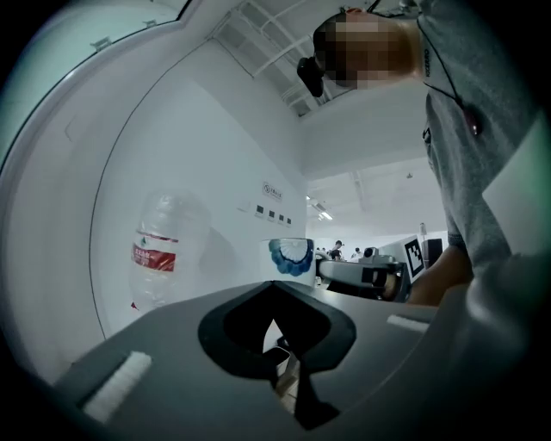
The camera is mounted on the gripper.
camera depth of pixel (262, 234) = 97.0 centimetres
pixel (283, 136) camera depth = 137.4 centimetres
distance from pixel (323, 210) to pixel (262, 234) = 384.8 centimetres
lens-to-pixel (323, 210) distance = 437.6 centimetres
